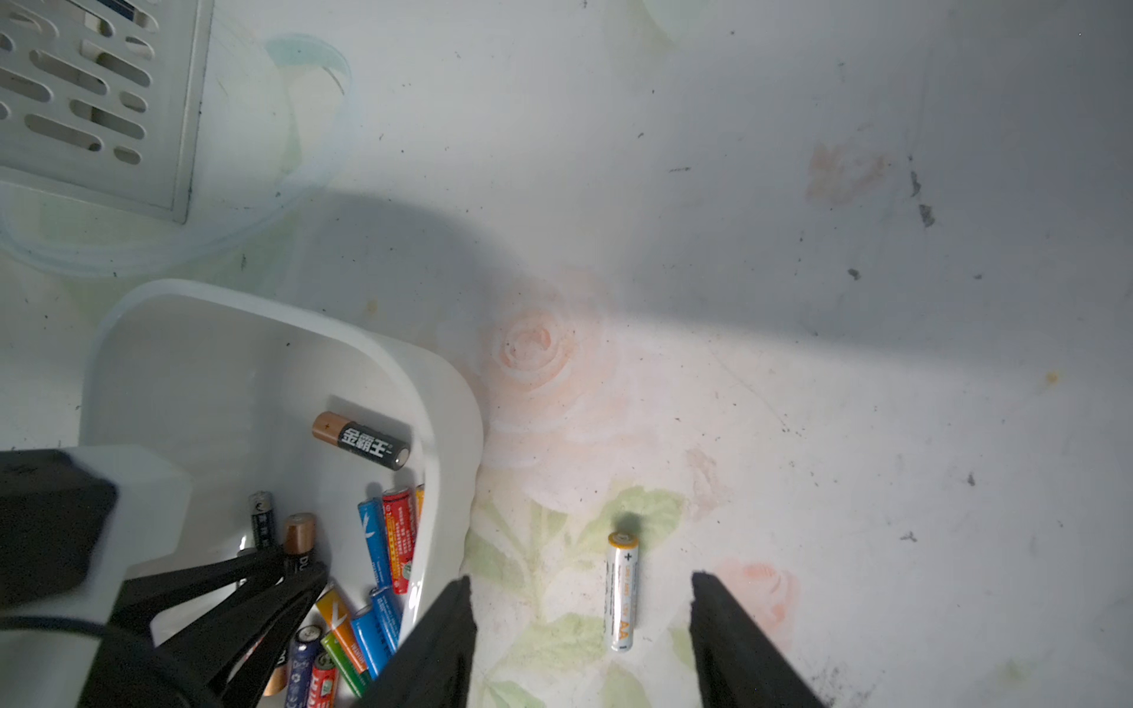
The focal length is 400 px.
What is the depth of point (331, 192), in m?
0.215
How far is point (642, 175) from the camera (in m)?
0.182
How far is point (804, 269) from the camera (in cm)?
17.1
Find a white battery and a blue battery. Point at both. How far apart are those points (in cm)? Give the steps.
White battery: pixel (623, 541), depth ≈ 18.4 cm
Blue battery: pixel (372, 514), depth ≈ 20.9 cm
Difference in the image plane ≈ 12.9 cm
Depth difference = 20.9 - 18.4 = 2.5 cm
Straight-line distance = √(difference in the image plane² + depth difference²) = √(12.9² + 2.5²) = 13.1 cm
